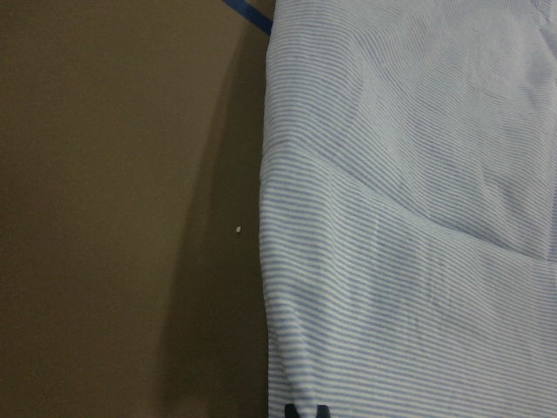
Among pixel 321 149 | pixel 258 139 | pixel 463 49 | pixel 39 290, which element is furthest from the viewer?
pixel 463 49

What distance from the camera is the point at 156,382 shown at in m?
0.159

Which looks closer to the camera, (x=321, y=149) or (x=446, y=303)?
(x=321, y=149)

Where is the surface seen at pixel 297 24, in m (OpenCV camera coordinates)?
(0.009, -0.094, 0.203)

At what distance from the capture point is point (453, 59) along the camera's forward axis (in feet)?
0.934

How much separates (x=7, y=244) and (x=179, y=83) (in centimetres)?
10.1

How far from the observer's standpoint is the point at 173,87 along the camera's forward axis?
0.192 metres

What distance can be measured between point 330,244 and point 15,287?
120mm

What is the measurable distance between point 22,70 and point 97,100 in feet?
0.097

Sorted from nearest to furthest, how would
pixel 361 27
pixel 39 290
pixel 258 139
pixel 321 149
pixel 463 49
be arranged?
pixel 39 290
pixel 321 149
pixel 258 139
pixel 361 27
pixel 463 49

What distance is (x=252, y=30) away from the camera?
22.2 cm

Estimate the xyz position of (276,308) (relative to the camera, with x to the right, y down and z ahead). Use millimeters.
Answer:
(-1, 37, 154)

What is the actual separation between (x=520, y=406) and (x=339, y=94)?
201 millimetres

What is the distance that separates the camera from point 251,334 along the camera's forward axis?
0.592ft

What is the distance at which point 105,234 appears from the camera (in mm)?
163

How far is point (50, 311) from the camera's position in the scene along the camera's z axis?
0.148 m

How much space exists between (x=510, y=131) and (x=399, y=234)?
0.137m

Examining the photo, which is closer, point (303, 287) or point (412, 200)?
point (303, 287)

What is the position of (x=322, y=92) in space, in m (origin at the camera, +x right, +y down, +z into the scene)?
(0.021, -0.057, 0.194)

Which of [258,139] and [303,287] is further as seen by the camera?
[258,139]

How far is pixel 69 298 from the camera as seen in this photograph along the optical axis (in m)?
0.152

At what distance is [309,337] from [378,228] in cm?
7.2

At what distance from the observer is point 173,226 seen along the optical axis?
0.579 ft
